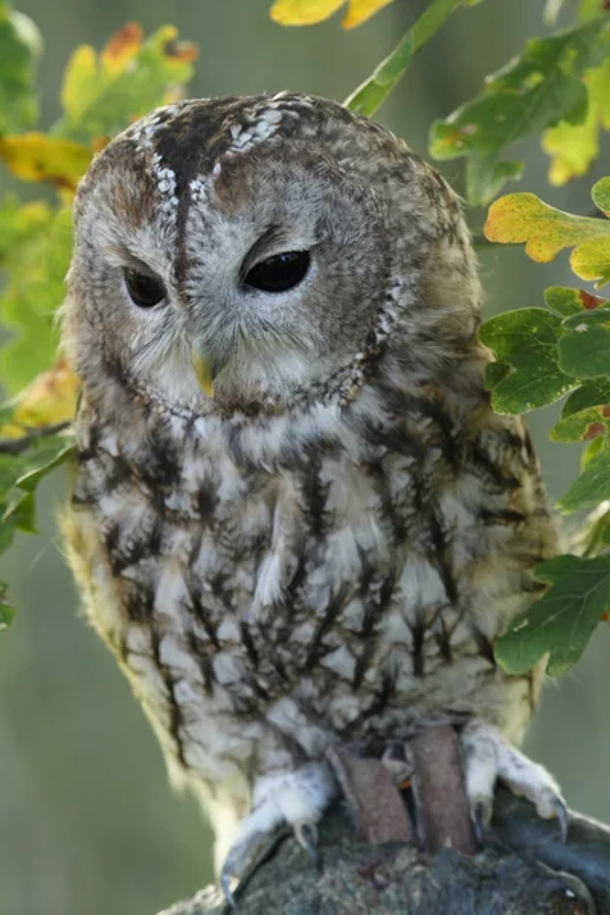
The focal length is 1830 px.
What's the camera depth reading for the tawny owl?
A: 136.6 cm
B: 29.2 cm
C: 63.1 cm
C
Distance of the point at (371, 526) from the lens?
A: 34.6 cm
B: 63.2 cm
B
Report the depth value at the point at (415, 208).
A: 27.8 cm
B: 12.7 cm
C: 60.8 cm
C
between the point at (557, 641) and the point at (214, 508) which is further from camera
A: the point at (214, 508)
B: the point at (557, 641)
A
For the log: distance between the tawny owl near (296, 459) and the point at (557, 641)?
A: 30.6 cm
B: 14.4 cm
B
